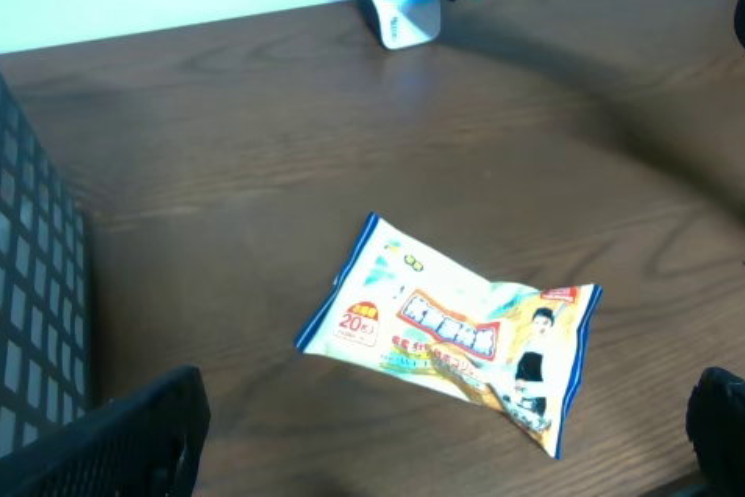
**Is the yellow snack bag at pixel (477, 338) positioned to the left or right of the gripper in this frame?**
right

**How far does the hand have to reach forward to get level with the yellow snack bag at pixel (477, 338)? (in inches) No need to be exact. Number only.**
10

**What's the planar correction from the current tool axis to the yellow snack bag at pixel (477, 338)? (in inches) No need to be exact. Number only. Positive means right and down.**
[1, 8]

